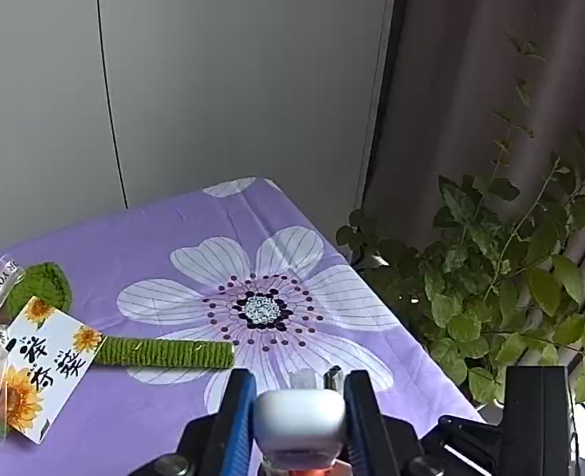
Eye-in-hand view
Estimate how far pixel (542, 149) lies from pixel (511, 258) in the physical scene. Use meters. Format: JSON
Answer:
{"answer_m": 0.190}
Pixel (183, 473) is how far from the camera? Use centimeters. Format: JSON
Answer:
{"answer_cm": 7.2}
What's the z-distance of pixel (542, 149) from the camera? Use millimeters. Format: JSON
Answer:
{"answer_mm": 628}
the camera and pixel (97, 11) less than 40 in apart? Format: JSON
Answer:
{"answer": true}
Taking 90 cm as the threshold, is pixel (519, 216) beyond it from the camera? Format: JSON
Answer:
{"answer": false}
